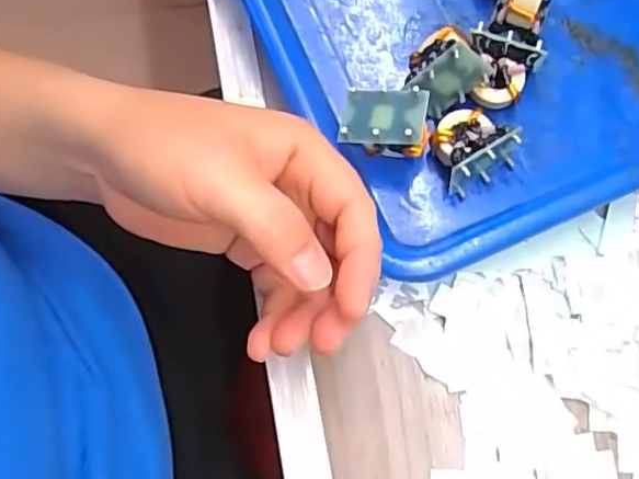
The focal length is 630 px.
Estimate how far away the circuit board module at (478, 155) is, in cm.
30.2
